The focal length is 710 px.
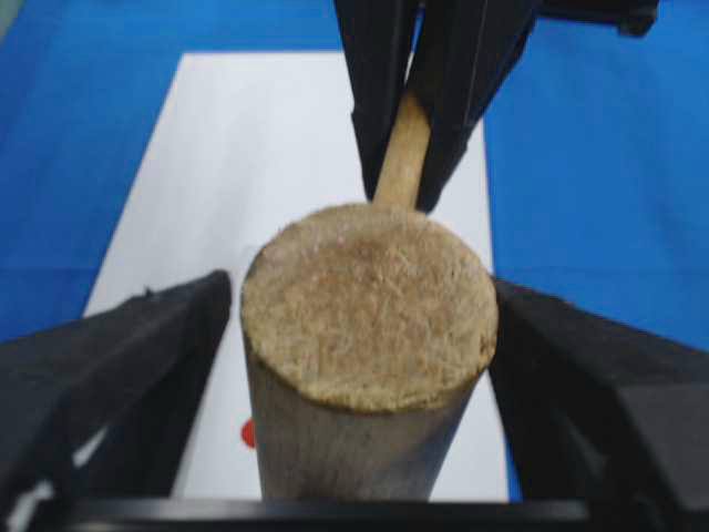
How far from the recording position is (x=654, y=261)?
0.390 metres

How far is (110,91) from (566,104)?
1.072 ft

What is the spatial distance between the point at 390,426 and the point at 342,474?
2.0cm

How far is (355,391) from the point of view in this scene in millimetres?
101

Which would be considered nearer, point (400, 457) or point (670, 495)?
point (670, 495)

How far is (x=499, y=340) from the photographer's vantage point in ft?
0.466

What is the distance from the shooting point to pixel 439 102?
0.166 m

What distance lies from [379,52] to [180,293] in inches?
2.91

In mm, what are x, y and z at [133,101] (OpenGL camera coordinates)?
(-151, 117, -510)

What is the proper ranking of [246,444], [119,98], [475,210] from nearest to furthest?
[246,444] → [475,210] → [119,98]

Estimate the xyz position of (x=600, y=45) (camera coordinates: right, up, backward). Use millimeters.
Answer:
(190, 159, -517)

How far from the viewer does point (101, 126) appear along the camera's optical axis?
19.46 inches

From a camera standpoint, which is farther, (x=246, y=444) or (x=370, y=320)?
(x=246, y=444)

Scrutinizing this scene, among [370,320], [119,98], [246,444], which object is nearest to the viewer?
[370,320]

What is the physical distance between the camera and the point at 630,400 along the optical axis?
3.52 inches

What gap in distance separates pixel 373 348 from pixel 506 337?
42 millimetres

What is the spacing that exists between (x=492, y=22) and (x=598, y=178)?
0.302 m

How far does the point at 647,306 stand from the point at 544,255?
0.198 feet

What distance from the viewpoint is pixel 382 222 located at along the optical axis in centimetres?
12.2

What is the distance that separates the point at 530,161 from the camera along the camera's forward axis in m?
0.445

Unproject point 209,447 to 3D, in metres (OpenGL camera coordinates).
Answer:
(-0.058, -0.081, -0.310)

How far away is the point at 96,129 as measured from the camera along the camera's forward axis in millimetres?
493

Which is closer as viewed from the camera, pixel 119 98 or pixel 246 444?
pixel 246 444
